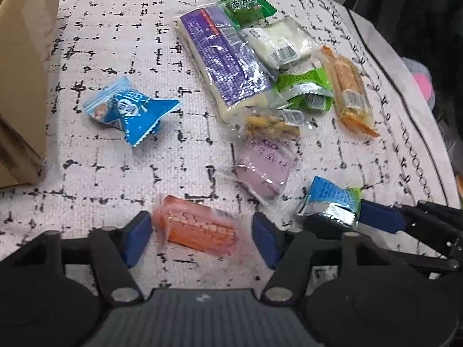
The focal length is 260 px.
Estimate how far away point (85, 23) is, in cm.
22.4
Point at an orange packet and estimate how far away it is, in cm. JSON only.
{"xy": [199, 230], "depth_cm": 14.1}
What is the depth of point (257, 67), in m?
0.20
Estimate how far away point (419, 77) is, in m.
0.25
